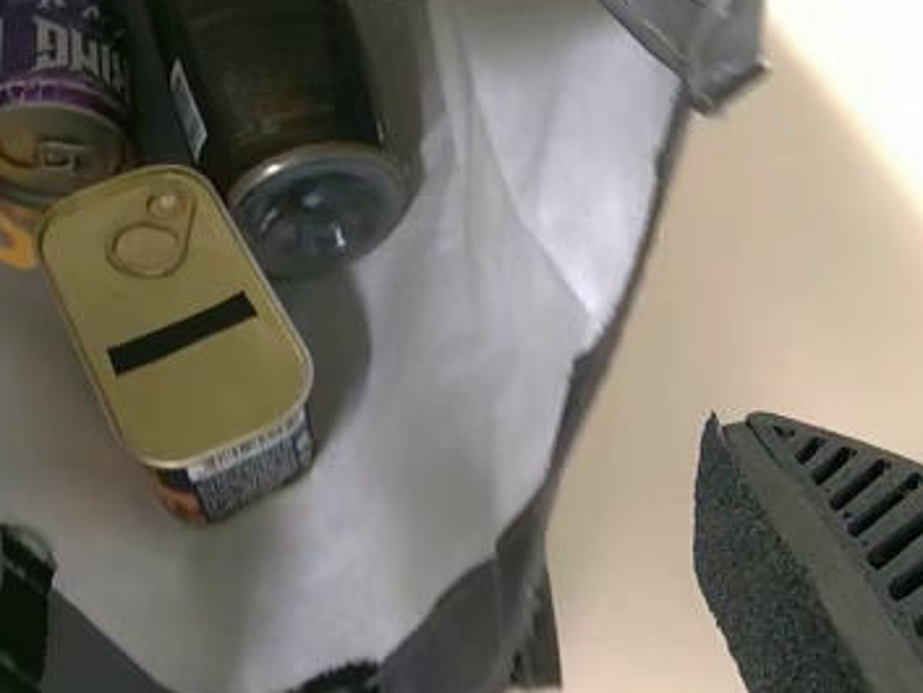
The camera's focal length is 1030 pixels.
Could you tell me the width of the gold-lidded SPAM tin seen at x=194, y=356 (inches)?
Roughly 2.2 in.
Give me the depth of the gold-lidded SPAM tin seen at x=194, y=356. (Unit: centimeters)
Roughly 28.5 cm.
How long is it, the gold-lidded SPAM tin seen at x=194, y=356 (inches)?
Roughly 4.1 in.
